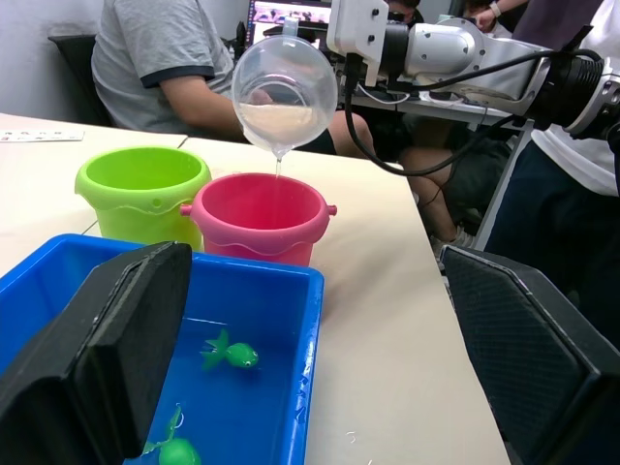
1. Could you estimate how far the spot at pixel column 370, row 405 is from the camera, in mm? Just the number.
268
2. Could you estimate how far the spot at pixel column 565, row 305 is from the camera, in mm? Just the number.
65
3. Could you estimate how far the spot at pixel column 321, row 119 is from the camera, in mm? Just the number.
321
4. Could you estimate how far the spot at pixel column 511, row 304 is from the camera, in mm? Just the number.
69
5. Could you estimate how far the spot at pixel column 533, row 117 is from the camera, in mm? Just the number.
339
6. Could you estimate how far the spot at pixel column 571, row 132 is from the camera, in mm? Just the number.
330
